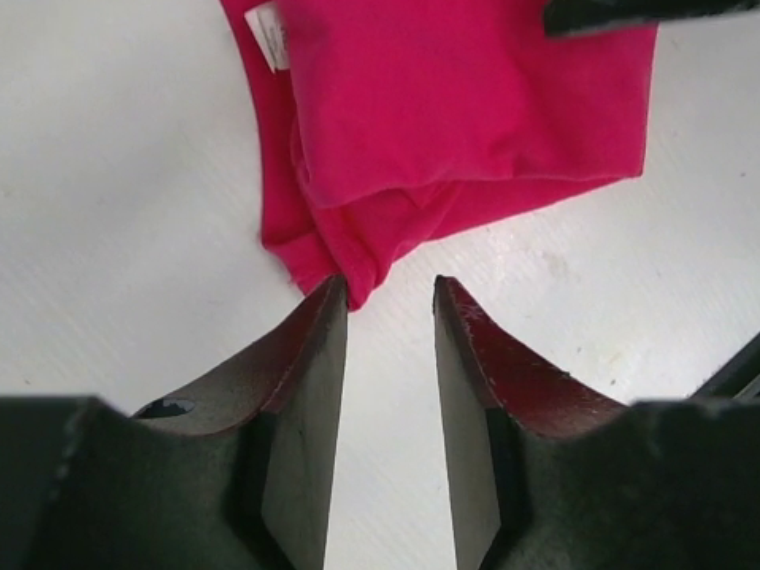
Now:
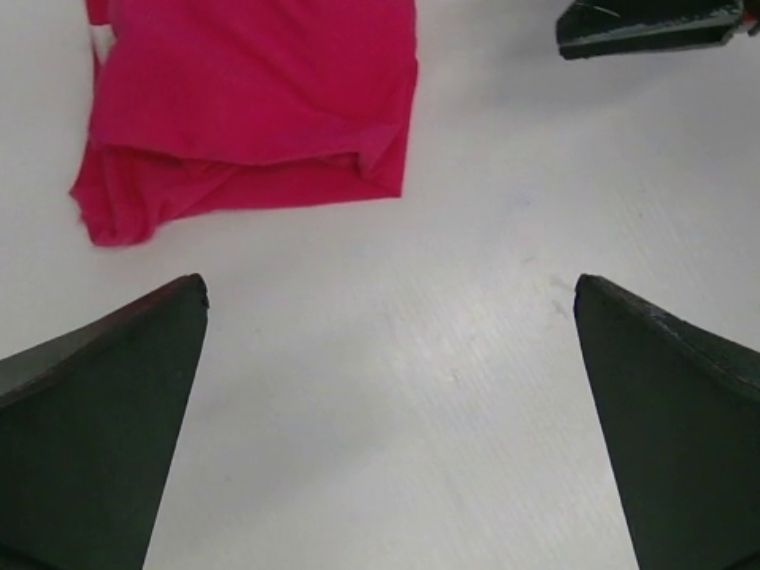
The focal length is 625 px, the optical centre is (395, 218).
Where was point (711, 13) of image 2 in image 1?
moved
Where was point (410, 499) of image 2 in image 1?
hidden
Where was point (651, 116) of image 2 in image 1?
out of view
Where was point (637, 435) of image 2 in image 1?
on the gripper
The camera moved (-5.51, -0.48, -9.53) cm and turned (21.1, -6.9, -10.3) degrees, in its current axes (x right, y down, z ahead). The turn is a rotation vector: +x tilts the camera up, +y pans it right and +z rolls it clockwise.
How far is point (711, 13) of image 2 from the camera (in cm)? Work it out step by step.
Same point in image 1: it moved, so can't triangulate
Depth by eye ≈ 26.8 cm
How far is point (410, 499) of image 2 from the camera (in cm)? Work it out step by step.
Same point in image 1: hidden, so can't triangulate
Depth by eye ≈ 35.1 cm
